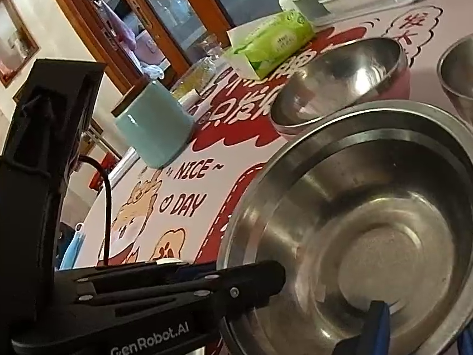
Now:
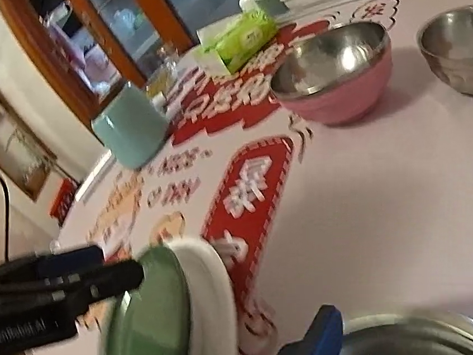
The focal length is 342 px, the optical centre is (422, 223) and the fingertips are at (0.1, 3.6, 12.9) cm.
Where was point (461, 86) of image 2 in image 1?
out of view
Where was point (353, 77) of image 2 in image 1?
[353, 109]
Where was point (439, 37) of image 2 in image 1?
[465, 65]
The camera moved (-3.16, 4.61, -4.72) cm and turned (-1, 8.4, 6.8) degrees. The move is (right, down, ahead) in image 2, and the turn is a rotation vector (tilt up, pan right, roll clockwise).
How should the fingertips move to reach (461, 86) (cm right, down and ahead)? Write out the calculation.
Match in image 1: out of view, so can't triangulate
Depth ≈ 27.7 cm
Right of the camera ≈ 3.4 cm
Down from the camera ≈ -11.8 cm
Offset = (right, down, depth) − fingertips = (3.4, -11.8, 27.7) − (0.1, 3.6, 12.9) = (3.3, -15.4, 14.8) cm
Is that point where the fingertips would close? no
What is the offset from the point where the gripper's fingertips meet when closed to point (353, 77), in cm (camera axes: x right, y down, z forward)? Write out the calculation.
Match in image 1: (353, 109)
Lens distortion: significant, but it mostly cancels in the depth
With the camera's turn undone = (353, 109) rotated by (1, -8.4, -6.8) degrees = (284, 110)
Disparity in x = 284 − 353 = -69 px
Pixels from centre = 284 − 422 = -138 px
Depth = (focal length × move right − pixels from centre × move ahead) ÷ disparity = (342 × (-3.16) − (-138) × (-4.72)) ÷ (-69) = (-1080.72 − 651.36) ÷ (-69) = -1732.08 ÷ (-69) = 25.1 cm
Right of the camera ≈ -5.5 cm
Down from the camera ≈ -11.6 cm
Offset = (right, down, depth) − fingertips = (-5.5, -11.6, 25.1) − (0.1, 3.6, 12.9) = (-5.6, -15.2, 12.2) cm
Is that point where the fingertips would close? no
